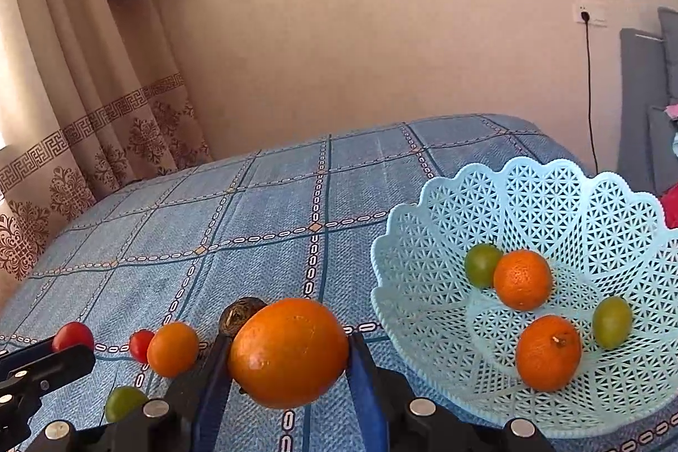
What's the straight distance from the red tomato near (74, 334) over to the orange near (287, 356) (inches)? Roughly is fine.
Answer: 6 in
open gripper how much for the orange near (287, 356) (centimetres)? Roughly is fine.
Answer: 4 cm
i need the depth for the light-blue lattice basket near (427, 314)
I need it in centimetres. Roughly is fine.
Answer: 19 cm
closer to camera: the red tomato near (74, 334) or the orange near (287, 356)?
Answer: the orange
